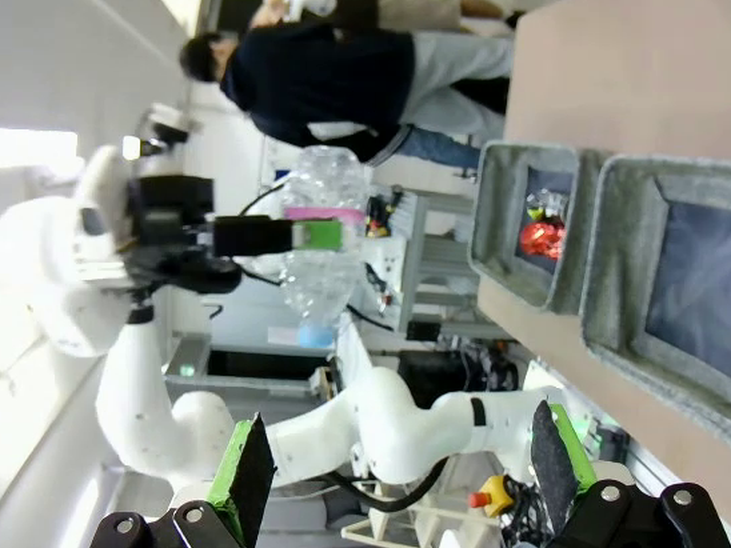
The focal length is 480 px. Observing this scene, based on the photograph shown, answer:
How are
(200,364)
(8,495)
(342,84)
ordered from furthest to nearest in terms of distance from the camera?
(200,364), (8,495), (342,84)

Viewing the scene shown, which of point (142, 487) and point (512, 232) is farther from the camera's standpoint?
point (142, 487)

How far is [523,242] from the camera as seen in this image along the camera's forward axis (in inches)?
28.32

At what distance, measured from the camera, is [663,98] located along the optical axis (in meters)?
0.487

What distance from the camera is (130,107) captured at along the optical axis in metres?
3.712

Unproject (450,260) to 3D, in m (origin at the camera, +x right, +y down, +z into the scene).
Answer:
(0.412, -0.066, 2.366)

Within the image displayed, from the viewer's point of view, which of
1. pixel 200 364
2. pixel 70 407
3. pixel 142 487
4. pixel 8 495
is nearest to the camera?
pixel 8 495

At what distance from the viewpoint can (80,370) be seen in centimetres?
287.5

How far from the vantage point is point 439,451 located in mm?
775

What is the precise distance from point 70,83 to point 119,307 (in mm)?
2812

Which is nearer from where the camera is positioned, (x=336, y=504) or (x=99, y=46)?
(x=99, y=46)

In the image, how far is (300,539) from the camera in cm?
344.1

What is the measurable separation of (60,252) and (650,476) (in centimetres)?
80.9

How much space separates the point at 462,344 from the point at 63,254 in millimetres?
2710

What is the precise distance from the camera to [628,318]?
1.663 feet

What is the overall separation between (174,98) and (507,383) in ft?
15.651

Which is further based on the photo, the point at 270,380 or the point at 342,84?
the point at 270,380

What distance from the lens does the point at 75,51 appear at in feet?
8.014

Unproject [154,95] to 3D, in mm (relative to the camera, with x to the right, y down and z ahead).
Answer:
(-2099, -1793, 4356)

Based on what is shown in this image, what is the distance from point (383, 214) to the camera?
2.365 metres

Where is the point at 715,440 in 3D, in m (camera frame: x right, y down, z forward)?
(0.350, 0.163, 0.380)

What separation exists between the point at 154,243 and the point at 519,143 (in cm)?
55.4

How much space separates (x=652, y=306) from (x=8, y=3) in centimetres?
259.6
